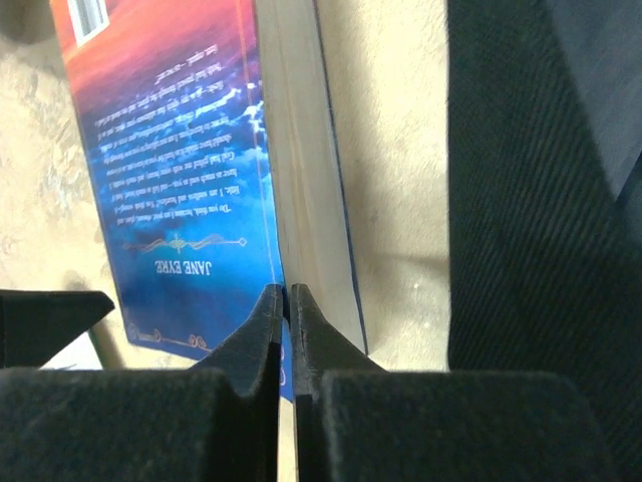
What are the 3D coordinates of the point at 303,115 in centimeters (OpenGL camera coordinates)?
(-0.7, 4.4, -15.5)

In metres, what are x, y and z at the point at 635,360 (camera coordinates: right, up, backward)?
(0.078, -0.030, -0.113)

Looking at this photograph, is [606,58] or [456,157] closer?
[606,58]

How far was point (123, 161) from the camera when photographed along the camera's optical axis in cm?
20.1

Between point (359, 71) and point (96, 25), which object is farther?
point (96, 25)

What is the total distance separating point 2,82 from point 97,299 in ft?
0.719

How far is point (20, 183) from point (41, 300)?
184 mm

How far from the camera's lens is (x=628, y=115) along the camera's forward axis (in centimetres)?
10.3

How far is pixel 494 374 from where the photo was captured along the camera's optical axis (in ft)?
0.116

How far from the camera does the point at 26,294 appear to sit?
20.9 cm

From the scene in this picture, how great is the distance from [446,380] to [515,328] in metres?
0.117

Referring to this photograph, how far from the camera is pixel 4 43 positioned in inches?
12.07

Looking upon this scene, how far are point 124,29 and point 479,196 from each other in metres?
0.157

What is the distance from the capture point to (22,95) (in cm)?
30.8

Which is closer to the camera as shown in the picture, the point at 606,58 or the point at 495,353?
the point at 606,58

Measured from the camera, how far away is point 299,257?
0.152 m

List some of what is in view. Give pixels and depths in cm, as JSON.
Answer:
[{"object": "cover", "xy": [190, 181], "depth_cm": 17.2}]

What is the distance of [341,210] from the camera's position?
171 millimetres
